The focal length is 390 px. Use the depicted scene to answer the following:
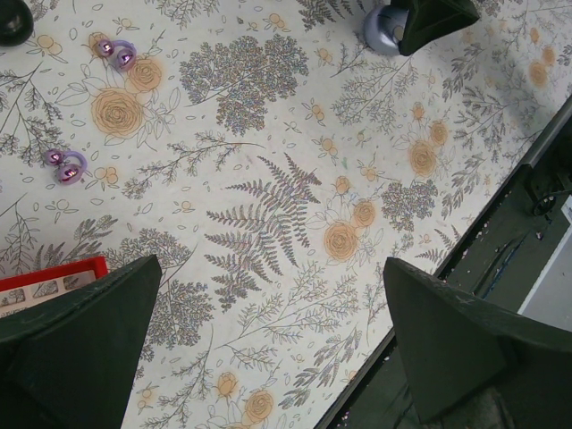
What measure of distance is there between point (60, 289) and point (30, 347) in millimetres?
245

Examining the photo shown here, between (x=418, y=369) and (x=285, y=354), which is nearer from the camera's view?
(x=418, y=369)

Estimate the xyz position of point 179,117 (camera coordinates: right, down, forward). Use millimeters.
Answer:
(-92, -84, 330)

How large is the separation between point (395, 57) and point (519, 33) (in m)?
0.23

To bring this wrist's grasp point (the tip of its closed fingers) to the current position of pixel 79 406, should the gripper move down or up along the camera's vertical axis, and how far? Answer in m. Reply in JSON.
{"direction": "down", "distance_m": 0.025}

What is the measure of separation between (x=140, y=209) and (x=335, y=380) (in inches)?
9.84

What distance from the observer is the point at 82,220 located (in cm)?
29.3

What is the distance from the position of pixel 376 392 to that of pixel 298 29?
0.38m

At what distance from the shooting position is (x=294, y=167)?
0.38 m

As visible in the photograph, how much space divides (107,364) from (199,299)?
0.753 ft

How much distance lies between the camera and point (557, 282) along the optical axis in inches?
21.27

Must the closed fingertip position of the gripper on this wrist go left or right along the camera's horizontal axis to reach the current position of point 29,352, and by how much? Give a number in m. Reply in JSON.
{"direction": "left", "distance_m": 0.042}

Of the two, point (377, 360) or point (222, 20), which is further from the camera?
point (377, 360)

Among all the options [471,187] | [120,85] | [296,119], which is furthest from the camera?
[471,187]

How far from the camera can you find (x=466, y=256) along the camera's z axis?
0.47m

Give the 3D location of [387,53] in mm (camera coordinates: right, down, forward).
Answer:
(111, -177, 425)

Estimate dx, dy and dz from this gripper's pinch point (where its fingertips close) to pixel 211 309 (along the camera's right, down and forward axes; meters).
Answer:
(-0.059, 0.063, 0.184)

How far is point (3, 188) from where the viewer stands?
272mm

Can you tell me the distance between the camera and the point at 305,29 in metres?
0.39

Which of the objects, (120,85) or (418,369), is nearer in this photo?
(418,369)

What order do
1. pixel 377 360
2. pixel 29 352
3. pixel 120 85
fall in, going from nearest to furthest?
pixel 29 352 < pixel 120 85 < pixel 377 360

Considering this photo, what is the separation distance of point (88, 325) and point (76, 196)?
23.4cm

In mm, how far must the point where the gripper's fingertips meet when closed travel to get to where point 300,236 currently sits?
227

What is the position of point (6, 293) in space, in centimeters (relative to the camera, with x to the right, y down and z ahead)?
(-20.1, 5.7, 26.7)

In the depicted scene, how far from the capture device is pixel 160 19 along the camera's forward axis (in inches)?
12.88

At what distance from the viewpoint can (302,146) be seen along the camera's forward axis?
381 mm

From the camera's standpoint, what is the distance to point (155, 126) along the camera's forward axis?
12.63 inches
